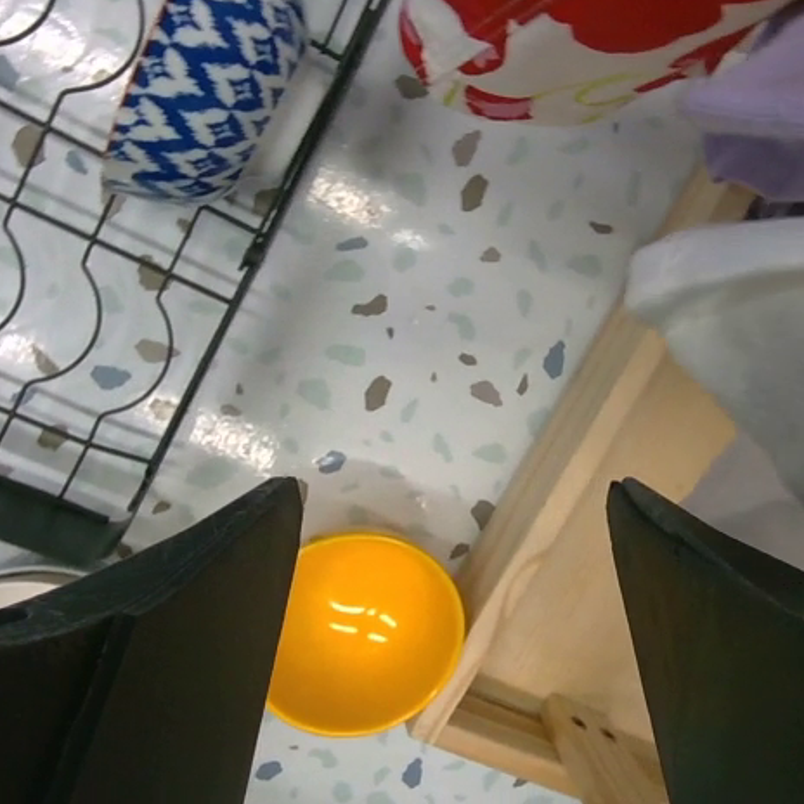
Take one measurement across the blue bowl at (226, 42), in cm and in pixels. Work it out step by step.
Real size ≈ 4.6 cm
Edges: (141, 59), (269, 119)
Size in pixels = sqrt((269 - 141)^2 + (119 - 59)^2) = 141 px
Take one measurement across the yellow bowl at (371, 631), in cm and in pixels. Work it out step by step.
Real size ≈ 10.6 cm
Edges: (350, 736), (394, 538)
Size in pixels = sqrt((394 - 350)^2 + (736 - 538)^2) = 203 px
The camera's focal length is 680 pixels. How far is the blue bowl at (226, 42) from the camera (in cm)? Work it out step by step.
Distance = focal length * real size / size in pixels = 680 * 4.6 / 141 = 22.2 cm
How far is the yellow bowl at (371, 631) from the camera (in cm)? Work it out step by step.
Distance = focal length * real size / size in pixels = 680 * 10.6 / 203 = 35.5 cm
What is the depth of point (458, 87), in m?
0.20
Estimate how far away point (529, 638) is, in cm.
41.9
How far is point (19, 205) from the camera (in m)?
0.32
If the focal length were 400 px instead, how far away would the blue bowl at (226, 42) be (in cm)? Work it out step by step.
Distance = focal length * real size / size in pixels = 400 * 4.6 / 141 = 13.0 cm
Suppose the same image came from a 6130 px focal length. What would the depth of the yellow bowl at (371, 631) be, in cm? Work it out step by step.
Distance = focal length * real size / size in pixels = 6130 * 10.6 / 203 = 320.1 cm
